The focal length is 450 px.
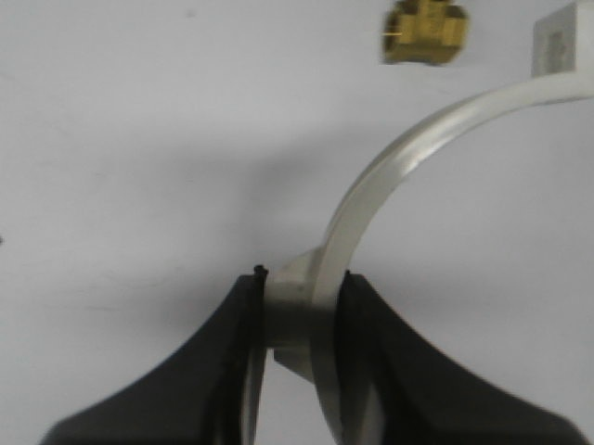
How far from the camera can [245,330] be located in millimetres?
94

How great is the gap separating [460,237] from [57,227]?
204 millimetres

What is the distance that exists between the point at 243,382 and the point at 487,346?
203 millimetres

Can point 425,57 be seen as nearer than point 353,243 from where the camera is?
No

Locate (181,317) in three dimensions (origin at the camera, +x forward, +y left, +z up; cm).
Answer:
(22.6, 5.8, -5.7)

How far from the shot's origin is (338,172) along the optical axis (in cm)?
23.6

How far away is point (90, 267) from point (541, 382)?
0.248m

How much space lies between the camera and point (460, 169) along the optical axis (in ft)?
0.804

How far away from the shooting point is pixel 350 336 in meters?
0.104

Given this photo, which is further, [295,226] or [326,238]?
[295,226]

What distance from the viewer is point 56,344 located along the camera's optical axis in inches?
8.58

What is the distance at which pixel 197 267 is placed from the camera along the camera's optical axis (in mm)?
227

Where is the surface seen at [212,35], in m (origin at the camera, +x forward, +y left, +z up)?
(0.224, 0.042, 0.081)

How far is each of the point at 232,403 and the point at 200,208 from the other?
157 millimetres

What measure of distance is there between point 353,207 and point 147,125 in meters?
0.143

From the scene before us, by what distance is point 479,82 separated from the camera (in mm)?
245

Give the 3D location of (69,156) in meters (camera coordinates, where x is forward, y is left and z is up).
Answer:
(0.216, 0.108, 0.021)

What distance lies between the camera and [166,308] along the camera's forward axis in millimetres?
225

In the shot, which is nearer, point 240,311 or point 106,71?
point 240,311

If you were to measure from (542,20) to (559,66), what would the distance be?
0.054 ft

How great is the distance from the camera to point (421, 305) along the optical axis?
0.244 metres
